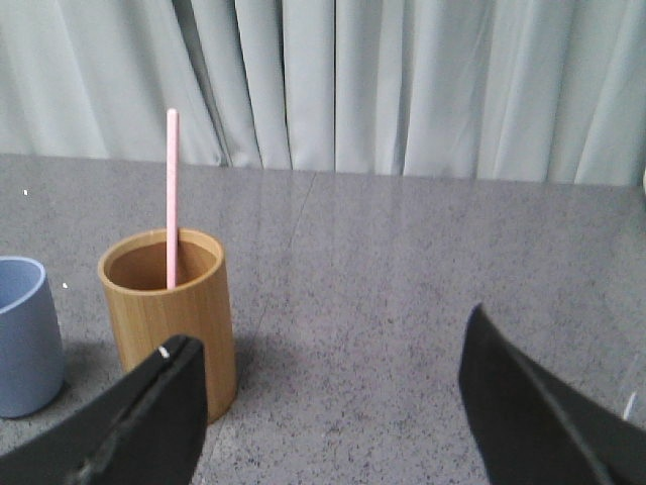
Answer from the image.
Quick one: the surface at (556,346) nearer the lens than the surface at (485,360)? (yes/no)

no

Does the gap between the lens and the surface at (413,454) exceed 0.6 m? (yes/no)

no

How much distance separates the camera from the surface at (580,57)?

about 0.684 m

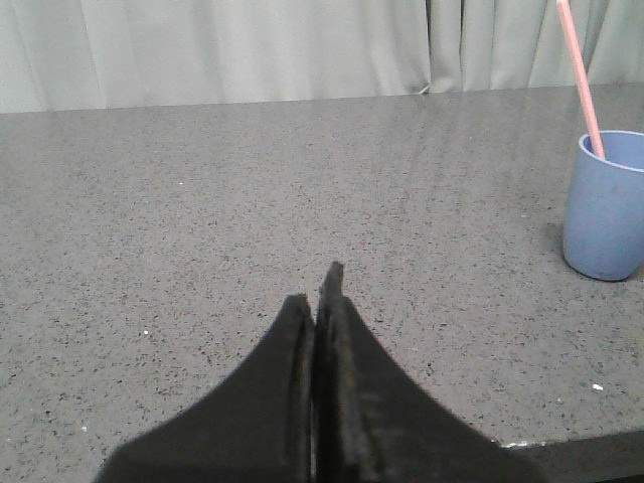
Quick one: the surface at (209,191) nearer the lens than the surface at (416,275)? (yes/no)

no

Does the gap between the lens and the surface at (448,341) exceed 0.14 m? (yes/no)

yes

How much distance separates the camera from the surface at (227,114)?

about 0.762 m

